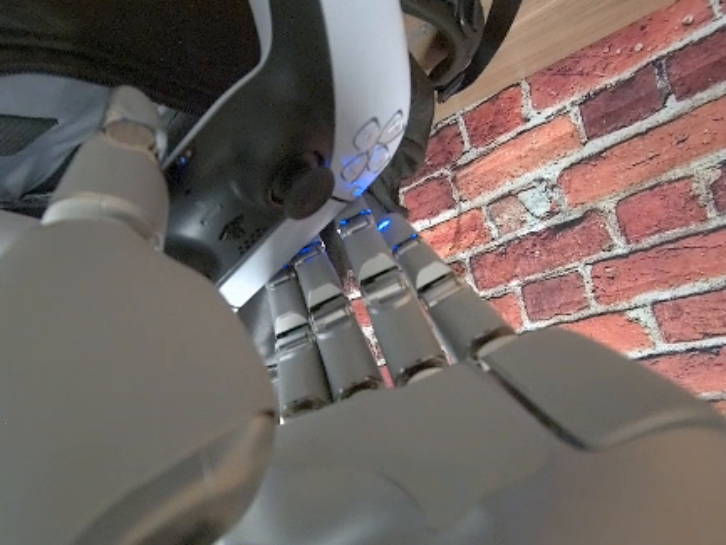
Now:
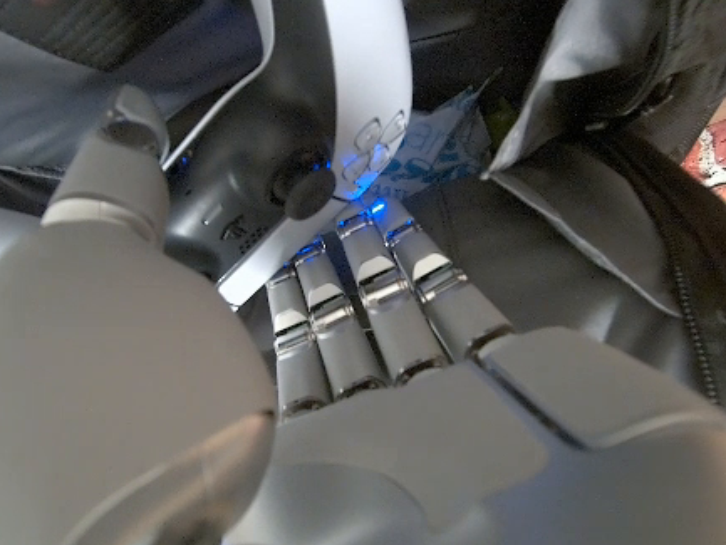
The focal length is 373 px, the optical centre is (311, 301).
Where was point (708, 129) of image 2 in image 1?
[526, 80]
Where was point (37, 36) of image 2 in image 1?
out of view
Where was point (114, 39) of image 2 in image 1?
[11, 143]
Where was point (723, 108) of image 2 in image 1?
[526, 66]
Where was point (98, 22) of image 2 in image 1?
out of view
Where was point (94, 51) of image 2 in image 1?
[1, 150]
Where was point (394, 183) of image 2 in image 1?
hidden
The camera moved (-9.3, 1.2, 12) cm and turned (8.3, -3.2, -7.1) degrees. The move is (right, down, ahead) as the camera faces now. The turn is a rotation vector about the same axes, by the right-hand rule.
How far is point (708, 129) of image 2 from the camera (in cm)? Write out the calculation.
In image 1: (526, 80)
Lens distortion: small, but non-square pixels can throw off triangulation
Depth: about 43.9 cm
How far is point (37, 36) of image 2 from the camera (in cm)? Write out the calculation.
In image 1: out of view, so can't triangulate
Depth: about 13.3 cm
